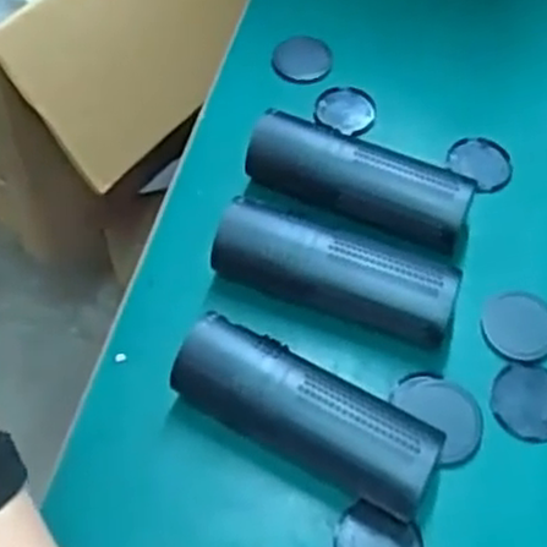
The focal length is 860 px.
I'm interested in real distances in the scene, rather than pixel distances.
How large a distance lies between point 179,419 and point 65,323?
925mm

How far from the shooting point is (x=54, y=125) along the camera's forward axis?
733mm

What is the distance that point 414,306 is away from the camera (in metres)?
0.569

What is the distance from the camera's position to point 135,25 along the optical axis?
766 millimetres

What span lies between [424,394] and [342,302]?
0.258 ft

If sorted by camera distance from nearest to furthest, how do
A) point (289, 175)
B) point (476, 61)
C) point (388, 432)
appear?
point (388, 432)
point (289, 175)
point (476, 61)

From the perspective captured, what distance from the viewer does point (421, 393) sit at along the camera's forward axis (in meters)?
0.577

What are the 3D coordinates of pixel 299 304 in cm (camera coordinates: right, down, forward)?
(1.8, 1.9, 60.2)

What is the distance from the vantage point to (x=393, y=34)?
0.753 metres

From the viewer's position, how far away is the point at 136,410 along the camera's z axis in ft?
1.879

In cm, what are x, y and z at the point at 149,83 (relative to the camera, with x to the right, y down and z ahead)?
(-11.5, -17.7, 78.6)

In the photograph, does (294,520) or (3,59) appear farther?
(3,59)

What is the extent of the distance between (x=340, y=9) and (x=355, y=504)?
434 millimetres

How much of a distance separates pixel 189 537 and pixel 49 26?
0.427 m

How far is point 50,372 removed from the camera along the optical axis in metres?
1.476

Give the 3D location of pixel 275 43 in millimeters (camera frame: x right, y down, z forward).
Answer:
(2, -203, 737)

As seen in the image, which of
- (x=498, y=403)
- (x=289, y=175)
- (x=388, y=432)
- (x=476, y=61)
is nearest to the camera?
(x=388, y=432)

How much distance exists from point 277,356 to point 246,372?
0.072 ft

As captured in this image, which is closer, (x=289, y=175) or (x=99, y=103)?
(x=289, y=175)

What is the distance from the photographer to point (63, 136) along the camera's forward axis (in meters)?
0.743

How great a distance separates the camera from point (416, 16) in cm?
76.8

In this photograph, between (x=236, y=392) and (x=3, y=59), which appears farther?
(x=3, y=59)

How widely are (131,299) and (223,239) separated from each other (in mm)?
79
